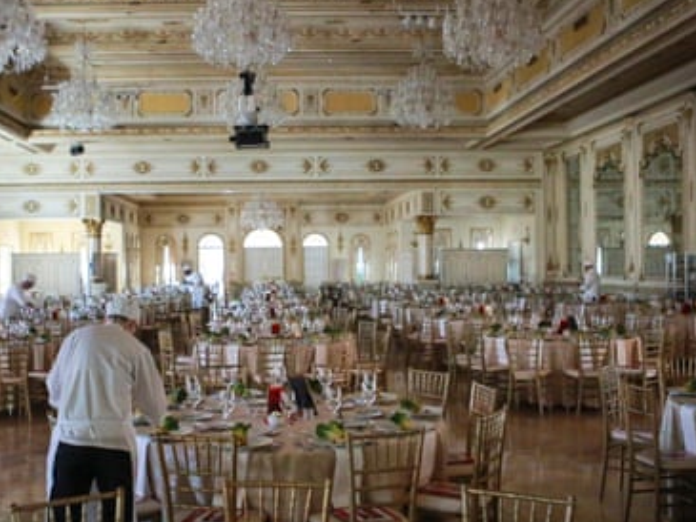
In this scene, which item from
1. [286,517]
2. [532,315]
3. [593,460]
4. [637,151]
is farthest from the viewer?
[637,151]

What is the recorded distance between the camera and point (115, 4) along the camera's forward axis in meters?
13.0

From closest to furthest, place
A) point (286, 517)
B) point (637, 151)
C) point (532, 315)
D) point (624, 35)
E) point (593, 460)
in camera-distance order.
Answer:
point (286, 517) → point (593, 460) → point (624, 35) → point (532, 315) → point (637, 151)

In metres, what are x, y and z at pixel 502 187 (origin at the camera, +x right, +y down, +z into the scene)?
(3.86, -1.84, 20.22)

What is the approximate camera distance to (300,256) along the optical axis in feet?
93.4

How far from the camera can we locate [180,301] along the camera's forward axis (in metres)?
18.7

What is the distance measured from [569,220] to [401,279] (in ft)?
24.6

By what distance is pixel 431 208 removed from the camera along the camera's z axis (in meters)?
20.0

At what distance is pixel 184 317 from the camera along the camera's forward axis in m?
14.9

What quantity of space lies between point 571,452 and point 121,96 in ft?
44.6

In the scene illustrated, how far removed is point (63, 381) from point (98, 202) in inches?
640

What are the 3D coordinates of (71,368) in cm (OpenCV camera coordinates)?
(-131, 51, 361)

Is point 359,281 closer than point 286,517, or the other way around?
point 286,517

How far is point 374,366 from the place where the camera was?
7208 mm

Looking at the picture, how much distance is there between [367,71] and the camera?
17.6m

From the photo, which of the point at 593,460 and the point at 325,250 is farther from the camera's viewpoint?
the point at 325,250

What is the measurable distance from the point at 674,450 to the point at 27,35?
24.0 ft

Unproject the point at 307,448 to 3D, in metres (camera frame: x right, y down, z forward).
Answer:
(-0.22, 1.00, 4.15)

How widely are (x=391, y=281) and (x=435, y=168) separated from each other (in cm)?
836

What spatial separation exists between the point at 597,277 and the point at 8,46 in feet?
40.9

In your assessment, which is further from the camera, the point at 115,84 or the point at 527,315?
the point at 115,84

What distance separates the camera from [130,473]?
3.69 meters

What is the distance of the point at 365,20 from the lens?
47.4 feet
